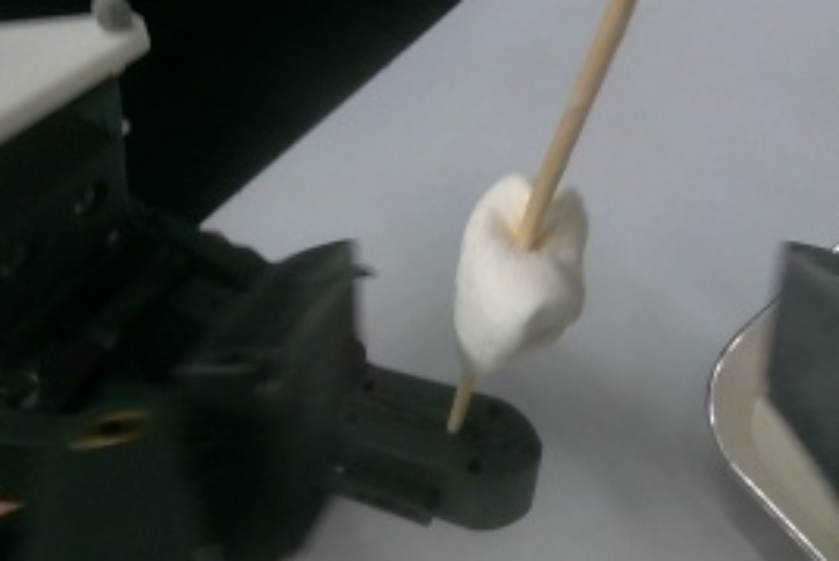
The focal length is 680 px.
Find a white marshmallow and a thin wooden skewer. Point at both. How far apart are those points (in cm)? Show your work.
White marshmallow: pixel (518, 286), depth ≈ 9.1 cm
Thin wooden skewer: pixel (540, 199), depth ≈ 8.4 cm
Offset across the image ≈ 1.1 cm
Depth offset = 9.1 - 8.4 = 0.7 cm
Total distance = sqrt(offset across the image^2 + depth offset^2) = sqrt(1.1^2 + 0.7^2) = 1.3 cm
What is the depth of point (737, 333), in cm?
19.5
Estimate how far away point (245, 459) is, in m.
0.071
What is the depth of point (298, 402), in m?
0.076
